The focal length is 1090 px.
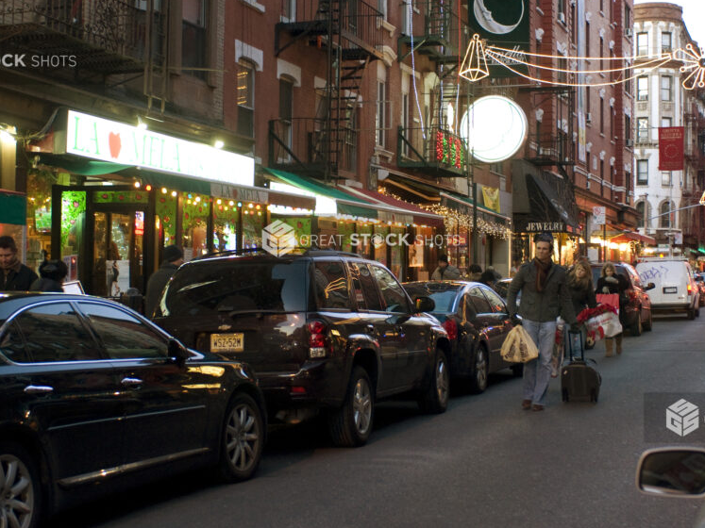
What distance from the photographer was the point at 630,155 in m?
65.5

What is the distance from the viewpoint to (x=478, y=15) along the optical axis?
30.2 m

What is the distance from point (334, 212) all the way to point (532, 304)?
27.4 ft

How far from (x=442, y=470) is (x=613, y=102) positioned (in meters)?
54.0

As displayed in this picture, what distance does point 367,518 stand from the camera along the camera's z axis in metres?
7.06

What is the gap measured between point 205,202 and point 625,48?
1776 inches

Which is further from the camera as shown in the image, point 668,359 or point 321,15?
point 321,15

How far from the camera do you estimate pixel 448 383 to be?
1303 cm

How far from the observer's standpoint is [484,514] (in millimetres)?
7077

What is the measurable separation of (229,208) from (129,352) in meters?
14.3

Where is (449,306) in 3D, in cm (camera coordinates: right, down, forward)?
(128, 57, 1432)

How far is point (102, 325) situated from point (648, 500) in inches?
156

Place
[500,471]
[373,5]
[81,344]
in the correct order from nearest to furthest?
[81,344]
[500,471]
[373,5]

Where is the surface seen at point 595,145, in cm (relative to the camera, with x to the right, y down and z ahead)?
(1244, -605, 5507)

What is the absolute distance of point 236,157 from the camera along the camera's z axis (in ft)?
66.9

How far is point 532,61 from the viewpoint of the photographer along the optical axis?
140 ft

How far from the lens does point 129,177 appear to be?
51.7ft

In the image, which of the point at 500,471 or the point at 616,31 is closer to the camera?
the point at 500,471

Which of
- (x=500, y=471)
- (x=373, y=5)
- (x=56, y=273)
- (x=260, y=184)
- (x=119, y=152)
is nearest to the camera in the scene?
(x=500, y=471)

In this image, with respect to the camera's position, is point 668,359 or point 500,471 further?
point 668,359

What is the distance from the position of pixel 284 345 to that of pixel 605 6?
50329mm

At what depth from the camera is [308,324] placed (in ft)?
31.9

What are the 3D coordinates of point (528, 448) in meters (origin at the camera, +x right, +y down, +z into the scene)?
(1.57, 1.64, 9.63)
